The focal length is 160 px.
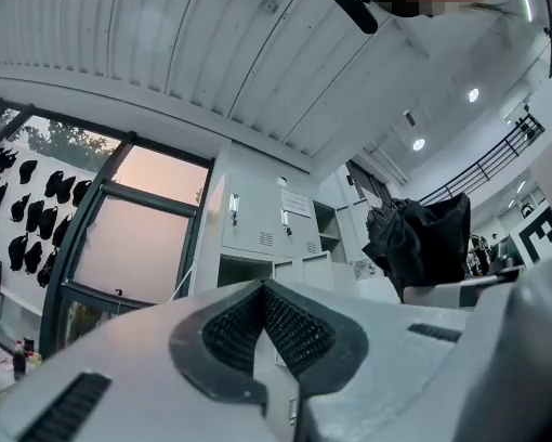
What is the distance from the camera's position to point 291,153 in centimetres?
198.2

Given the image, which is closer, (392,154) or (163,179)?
(163,179)

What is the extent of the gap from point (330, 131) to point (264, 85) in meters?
0.97

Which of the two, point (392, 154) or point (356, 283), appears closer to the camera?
point (356, 283)

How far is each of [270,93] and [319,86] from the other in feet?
1.70

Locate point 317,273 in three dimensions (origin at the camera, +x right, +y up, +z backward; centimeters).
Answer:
(16.2, -20.5, -62.7)

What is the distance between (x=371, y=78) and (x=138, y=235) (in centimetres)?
262.5

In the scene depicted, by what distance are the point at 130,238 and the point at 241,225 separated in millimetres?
1013

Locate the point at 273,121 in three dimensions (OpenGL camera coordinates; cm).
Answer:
(-1.3, 112.0, -165.1)

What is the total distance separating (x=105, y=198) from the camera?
938mm

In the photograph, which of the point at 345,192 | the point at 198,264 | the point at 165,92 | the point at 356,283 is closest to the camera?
the point at 198,264

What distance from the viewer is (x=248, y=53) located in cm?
98.7

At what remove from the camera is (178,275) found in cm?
111.7

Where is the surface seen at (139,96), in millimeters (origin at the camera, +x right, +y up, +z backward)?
(-1353, 1214, -1016)

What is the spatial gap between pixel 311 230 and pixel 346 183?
2204 millimetres

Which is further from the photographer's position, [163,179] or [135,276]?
[163,179]

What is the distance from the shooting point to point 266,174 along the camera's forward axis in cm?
169.6

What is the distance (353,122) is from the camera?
166.9 cm

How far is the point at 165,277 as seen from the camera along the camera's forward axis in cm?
106.9

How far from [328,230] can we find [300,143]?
125.7 centimetres

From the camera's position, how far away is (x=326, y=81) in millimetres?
1268

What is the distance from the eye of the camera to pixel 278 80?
1245mm

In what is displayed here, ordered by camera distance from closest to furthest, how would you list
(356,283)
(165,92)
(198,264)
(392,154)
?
1. (198,264)
2. (356,283)
3. (165,92)
4. (392,154)
